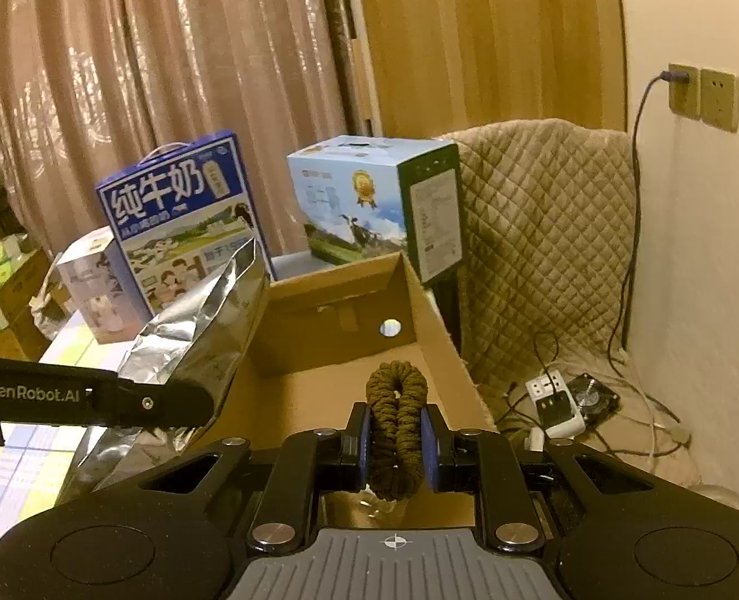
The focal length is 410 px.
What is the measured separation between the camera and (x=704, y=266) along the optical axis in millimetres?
537

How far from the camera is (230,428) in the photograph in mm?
365

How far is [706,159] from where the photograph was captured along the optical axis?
474mm

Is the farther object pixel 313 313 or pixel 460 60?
pixel 460 60

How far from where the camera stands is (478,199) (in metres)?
0.697

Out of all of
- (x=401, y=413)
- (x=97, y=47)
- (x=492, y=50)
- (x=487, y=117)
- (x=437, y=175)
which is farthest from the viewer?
(x=97, y=47)

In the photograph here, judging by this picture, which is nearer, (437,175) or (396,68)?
(437,175)

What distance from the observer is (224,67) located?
1.318 meters

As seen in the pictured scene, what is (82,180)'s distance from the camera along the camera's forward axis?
1457 millimetres

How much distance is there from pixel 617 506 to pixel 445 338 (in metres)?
0.266

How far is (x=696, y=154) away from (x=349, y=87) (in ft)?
3.791

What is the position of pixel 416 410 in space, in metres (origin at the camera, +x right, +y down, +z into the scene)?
(0.015, 0.035, 0.128)

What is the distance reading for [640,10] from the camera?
496 mm

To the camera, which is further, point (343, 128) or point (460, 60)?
point (343, 128)

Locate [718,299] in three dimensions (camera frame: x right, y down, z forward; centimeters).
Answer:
(57.5, -0.7, 50.9)

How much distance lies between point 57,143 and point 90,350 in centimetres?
133.1

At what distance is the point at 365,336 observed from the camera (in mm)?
497

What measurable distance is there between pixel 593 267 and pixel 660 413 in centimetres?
33.7

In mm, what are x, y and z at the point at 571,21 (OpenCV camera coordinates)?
(359, -517, 568)

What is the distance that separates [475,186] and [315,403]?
0.460 m

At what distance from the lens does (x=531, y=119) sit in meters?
0.665

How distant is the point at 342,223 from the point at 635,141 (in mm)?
597

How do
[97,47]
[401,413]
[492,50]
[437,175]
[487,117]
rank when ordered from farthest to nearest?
[97,47]
[487,117]
[492,50]
[437,175]
[401,413]
